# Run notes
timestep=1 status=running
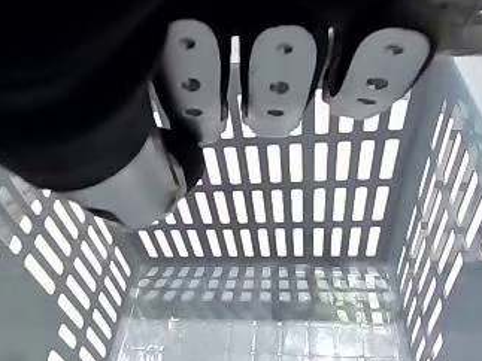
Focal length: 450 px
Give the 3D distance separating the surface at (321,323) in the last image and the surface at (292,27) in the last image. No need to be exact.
33 cm.
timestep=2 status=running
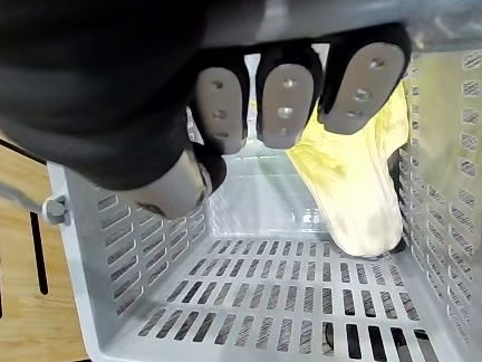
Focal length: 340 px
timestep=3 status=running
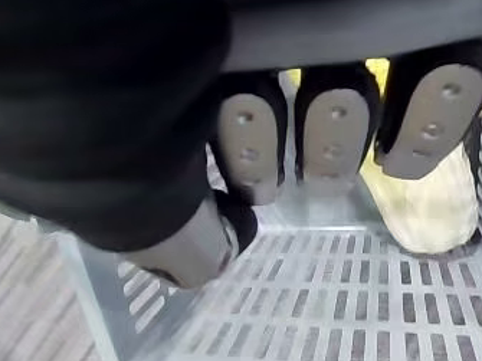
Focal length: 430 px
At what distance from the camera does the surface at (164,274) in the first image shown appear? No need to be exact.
35 cm.
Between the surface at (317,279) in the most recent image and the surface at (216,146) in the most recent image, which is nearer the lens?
The surface at (216,146) in the most recent image.
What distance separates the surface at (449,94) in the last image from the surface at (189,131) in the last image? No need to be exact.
5 cm.
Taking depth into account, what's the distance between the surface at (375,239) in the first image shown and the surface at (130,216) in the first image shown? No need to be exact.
29 cm.
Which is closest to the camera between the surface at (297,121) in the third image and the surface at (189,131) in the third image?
The surface at (189,131) in the third image.
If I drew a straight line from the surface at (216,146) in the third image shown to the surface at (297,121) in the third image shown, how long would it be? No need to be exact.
2 cm.
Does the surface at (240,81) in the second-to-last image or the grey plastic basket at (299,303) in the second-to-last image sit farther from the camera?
The grey plastic basket at (299,303) in the second-to-last image.
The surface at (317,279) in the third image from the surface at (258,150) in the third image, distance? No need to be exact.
24 cm.
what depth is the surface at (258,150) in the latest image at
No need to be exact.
9 cm.
